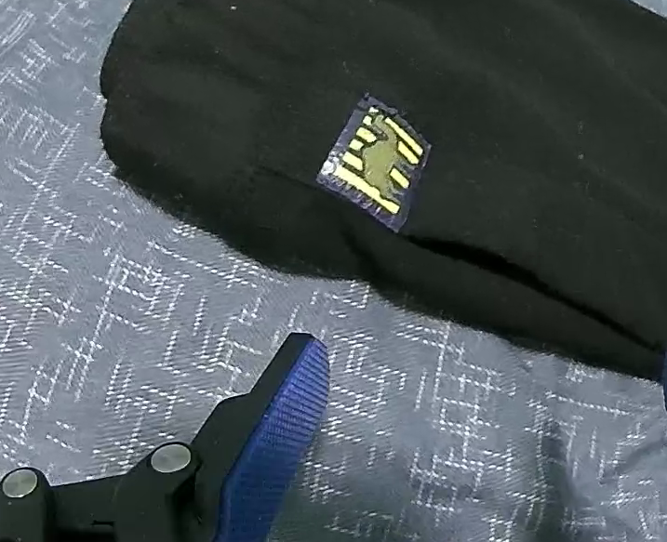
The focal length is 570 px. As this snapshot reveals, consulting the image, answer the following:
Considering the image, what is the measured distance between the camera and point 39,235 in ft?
0.539

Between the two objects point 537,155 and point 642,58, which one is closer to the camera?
point 537,155

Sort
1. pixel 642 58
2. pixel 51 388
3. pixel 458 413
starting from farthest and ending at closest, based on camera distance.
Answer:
pixel 642 58, pixel 458 413, pixel 51 388

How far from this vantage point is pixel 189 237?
17.6cm

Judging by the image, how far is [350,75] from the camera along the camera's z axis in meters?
0.165

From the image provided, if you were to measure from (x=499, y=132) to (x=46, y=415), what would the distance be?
0.538 ft

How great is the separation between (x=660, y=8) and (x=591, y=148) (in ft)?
0.703

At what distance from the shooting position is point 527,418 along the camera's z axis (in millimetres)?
173

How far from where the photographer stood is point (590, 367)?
18.5cm

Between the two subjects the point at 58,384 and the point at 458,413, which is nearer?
the point at 58,384

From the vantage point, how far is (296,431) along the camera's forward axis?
0.343 ft

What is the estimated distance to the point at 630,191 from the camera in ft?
0.576

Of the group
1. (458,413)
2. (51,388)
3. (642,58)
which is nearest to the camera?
(51,388)

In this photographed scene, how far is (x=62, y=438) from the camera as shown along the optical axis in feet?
0.475

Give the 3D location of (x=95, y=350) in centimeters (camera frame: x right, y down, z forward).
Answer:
(-7.0, 2.4, 15.6)

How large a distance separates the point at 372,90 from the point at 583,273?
85 mm

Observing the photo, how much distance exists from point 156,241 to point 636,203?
158 mm

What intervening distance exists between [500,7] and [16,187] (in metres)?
0.189

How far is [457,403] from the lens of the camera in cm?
17.2

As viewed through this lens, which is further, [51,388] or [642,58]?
[642,58]

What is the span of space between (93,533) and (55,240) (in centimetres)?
11.3

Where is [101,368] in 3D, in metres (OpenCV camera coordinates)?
(-0.068, 0.029, 0.155)

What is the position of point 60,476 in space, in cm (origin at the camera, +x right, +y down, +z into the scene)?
(-8.0, 5.8, 14.1)
